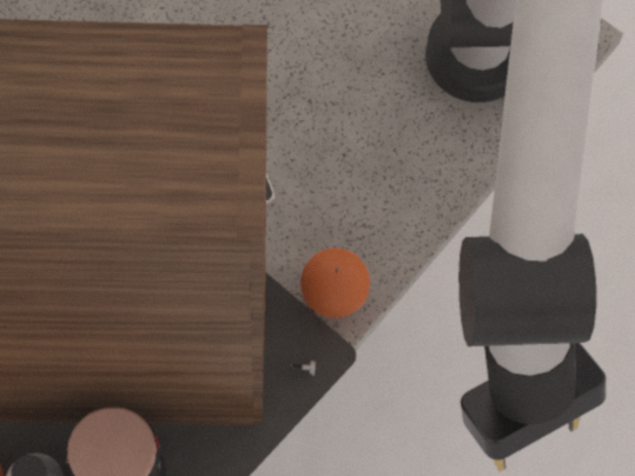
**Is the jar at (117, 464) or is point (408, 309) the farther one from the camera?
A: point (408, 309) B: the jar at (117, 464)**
A: point (408, 309)

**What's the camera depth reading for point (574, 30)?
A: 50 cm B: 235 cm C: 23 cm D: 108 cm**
D: 108 cm

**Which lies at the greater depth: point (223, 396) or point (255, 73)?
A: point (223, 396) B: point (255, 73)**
A: point (223, 396)

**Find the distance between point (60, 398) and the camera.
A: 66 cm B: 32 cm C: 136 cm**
C: 136 cm

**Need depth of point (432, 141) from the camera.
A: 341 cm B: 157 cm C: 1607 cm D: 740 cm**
B: 157 cm

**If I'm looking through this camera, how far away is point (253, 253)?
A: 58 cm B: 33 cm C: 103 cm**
C: 103 cm

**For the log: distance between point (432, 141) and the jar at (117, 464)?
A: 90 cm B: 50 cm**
B: 50 cm

